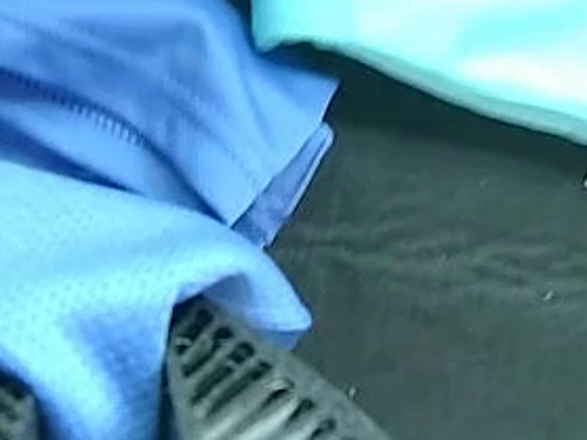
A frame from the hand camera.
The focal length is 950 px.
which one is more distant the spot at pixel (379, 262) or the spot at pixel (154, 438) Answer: spot at pixel (379, 262)
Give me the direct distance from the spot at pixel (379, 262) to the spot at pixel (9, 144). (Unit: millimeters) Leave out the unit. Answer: 117
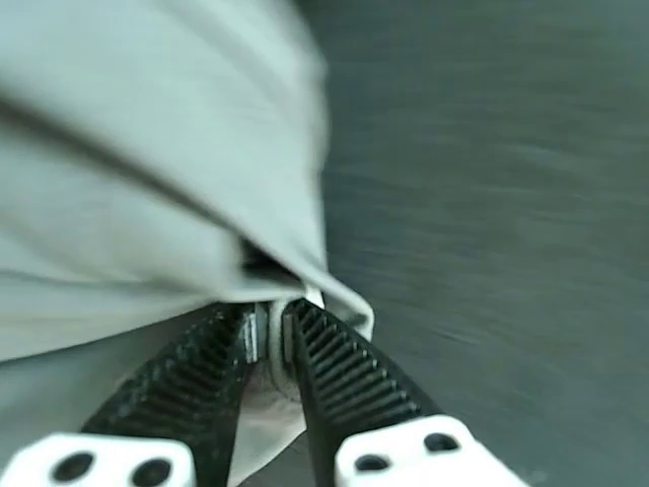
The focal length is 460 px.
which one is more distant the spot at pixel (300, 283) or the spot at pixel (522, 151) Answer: spot at pixel (300, 283)
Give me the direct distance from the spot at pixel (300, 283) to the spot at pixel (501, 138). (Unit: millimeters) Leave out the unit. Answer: 74
